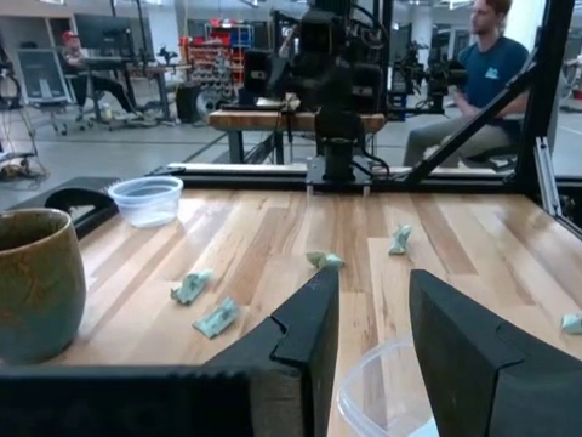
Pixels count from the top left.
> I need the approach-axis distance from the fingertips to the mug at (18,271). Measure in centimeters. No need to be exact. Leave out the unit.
16
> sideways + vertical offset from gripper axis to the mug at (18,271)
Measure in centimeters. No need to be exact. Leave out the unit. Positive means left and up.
(25, -8)
